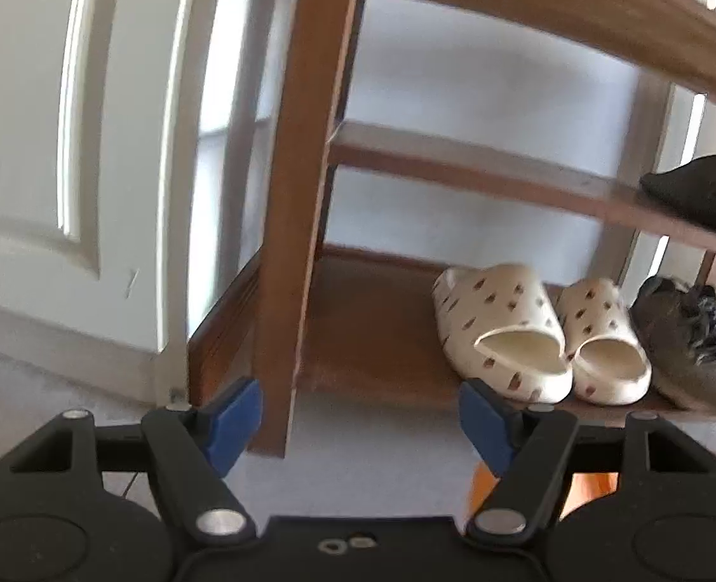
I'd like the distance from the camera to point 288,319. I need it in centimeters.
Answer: ~35.1 cm
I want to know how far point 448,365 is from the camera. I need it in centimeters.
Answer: ~43.3 cm
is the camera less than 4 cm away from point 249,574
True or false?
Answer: false
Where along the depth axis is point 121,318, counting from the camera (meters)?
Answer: ~0.370 m
